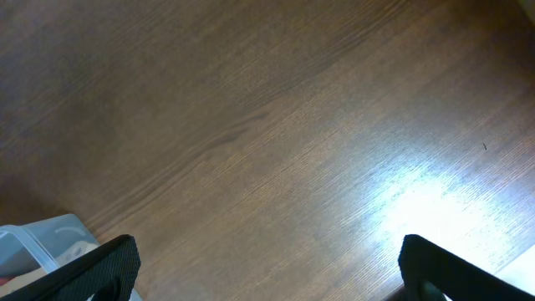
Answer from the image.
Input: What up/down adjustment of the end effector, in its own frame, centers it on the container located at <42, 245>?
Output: Down by 0.134 metres
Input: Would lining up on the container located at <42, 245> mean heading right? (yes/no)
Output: No
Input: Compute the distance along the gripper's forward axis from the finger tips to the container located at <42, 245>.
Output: 0.138 metres
